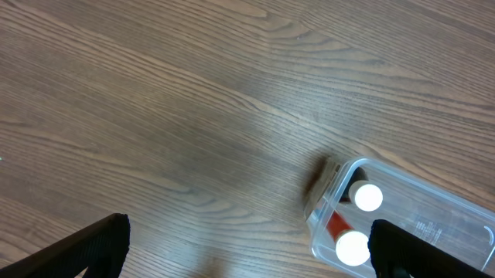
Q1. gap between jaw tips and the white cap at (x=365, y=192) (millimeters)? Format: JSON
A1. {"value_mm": 210}

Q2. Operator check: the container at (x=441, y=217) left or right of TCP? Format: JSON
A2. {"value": "right"}

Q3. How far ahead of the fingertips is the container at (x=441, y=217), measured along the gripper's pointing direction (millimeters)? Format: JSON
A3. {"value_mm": 222}

